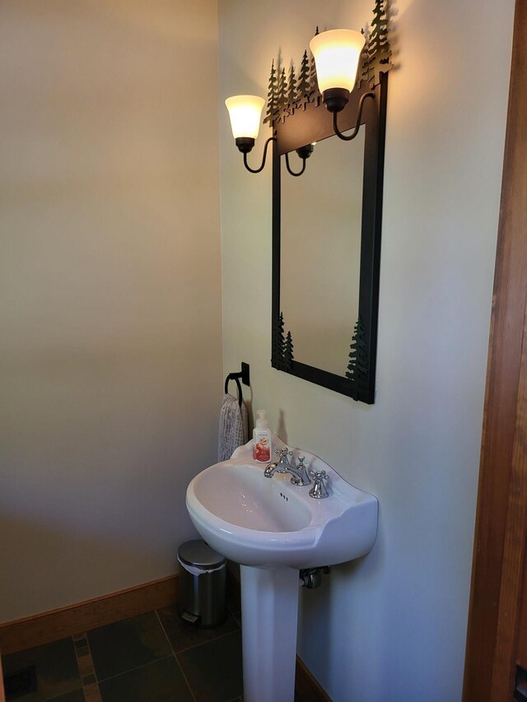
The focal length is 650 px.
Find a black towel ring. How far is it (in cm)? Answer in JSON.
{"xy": [237, 380], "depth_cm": 233.8}
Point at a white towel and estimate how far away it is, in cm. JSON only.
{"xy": [231, 427], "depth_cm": 232.7}
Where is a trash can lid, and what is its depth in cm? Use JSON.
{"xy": [200, 555], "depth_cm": 241.6}
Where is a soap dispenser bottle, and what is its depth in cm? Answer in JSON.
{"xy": [262, 439], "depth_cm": 203.4}
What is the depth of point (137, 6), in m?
2.189
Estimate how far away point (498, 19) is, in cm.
134.7
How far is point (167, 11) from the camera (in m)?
2.232
